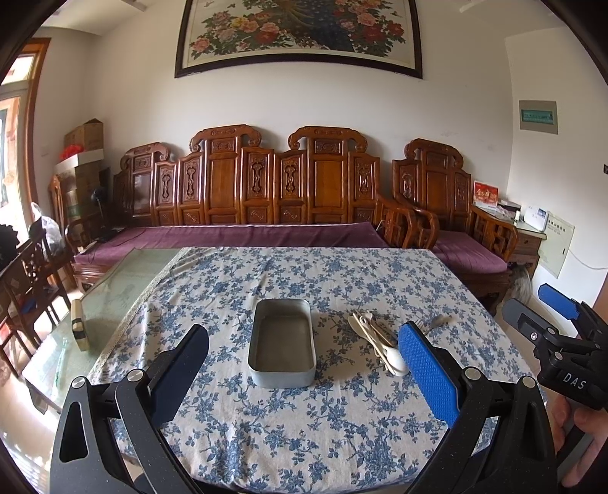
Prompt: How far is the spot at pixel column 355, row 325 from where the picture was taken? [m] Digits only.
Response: 0.514

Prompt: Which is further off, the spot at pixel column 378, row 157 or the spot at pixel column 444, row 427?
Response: spot at pixel column 378, row 157

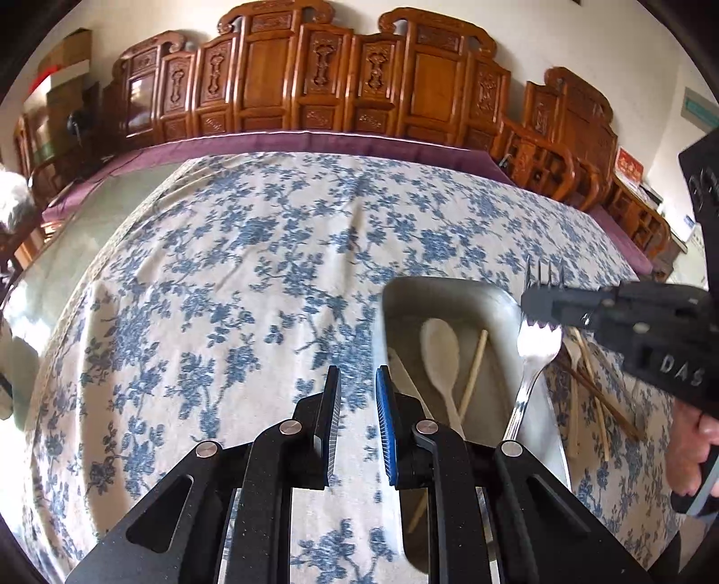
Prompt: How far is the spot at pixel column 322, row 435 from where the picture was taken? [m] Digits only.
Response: 0.076

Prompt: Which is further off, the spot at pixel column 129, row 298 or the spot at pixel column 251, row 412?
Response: spot at pixel column 129, row 298

